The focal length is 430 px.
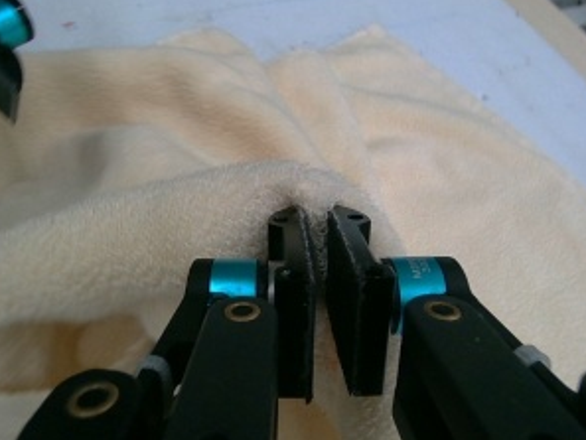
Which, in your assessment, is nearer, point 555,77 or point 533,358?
point 533,358

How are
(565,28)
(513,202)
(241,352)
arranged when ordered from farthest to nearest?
1. (565,28)
2. (513,202)
3. (241,352)

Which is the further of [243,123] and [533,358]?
[243,123]

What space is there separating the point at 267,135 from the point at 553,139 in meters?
0.211

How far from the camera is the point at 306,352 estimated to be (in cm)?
7.9

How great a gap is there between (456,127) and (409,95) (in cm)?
3.9

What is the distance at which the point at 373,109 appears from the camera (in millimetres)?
291

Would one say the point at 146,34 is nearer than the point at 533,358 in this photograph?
No

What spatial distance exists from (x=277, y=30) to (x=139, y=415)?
0.320m

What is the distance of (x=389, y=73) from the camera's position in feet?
1.031

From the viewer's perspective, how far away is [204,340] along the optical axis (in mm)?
62

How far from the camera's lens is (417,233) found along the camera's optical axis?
24.3 centimetres

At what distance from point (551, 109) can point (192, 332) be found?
0.333m

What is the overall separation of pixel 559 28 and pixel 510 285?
276 mm

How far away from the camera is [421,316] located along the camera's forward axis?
6.9cm

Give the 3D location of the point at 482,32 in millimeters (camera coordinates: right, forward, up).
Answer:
(154, 359, 153)

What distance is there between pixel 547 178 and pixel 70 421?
0.300 meters

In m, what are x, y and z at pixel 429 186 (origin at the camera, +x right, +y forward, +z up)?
(0.081, 0.262, 0.020)

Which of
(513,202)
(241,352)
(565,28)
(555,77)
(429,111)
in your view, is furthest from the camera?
(565,28)

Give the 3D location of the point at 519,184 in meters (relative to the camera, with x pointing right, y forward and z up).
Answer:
(0.140, 0.272, 0.022)

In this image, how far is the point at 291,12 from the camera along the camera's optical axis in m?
0.340

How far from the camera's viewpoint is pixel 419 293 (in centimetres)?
7.8

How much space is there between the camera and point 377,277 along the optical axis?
7.6 centimetres
